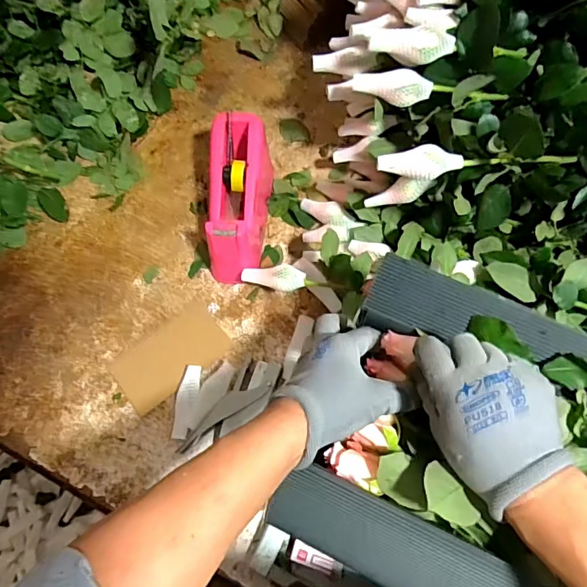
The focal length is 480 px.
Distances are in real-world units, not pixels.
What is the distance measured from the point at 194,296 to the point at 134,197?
18.3 centimetres

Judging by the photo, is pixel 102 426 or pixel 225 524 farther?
pixel 102 426

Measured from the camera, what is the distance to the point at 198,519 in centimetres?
30.6

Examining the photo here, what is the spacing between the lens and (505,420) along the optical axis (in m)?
0.33

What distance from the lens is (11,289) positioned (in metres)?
0.64

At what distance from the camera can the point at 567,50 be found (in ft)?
1.46

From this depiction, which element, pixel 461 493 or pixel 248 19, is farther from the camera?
pixel 248 19

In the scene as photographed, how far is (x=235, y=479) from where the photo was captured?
0.33 metres

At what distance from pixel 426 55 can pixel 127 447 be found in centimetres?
53.4

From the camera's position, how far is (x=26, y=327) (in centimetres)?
61.4

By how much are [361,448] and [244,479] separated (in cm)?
11.3

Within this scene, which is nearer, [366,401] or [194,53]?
[366,401]

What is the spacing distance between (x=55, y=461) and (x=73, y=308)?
191 mm

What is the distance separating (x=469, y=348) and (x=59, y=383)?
18.96 inches

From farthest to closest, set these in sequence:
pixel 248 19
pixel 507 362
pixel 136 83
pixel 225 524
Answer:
pixel 248 19
pixel 136 83
pixel 507 362
pixel 225 524

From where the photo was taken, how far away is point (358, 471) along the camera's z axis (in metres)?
0.39

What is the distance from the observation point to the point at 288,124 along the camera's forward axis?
29.19 inches

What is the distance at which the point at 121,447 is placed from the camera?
558mm

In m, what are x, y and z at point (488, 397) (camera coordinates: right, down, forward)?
(0.134, 0.072, 0.329)

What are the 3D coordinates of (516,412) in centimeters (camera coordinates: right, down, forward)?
(15.4, 8.2, 32.9)

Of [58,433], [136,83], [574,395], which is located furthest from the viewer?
[136,83]

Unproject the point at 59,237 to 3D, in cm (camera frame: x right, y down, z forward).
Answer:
(-32.7, -7.8, 66.7)

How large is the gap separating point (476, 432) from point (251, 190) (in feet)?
1.30
